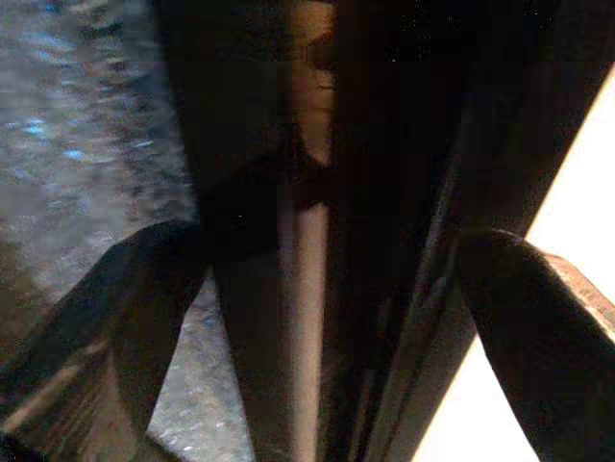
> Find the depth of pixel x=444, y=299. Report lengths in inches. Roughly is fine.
4in
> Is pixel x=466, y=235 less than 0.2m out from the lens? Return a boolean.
true
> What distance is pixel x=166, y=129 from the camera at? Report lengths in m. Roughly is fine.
0.07m
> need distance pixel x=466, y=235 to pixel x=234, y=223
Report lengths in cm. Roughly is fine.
6cm
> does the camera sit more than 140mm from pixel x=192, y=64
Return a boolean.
false
